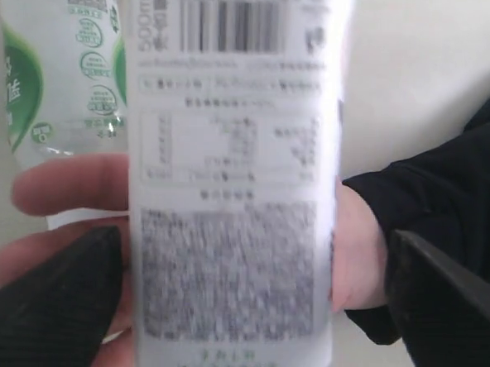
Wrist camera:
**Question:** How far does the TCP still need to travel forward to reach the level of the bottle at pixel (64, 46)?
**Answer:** Approx. 9.3 cm.

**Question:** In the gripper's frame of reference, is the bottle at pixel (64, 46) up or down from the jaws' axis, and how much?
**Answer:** Up 5.0 cm.

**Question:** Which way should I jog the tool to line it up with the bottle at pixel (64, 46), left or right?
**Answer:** Left.

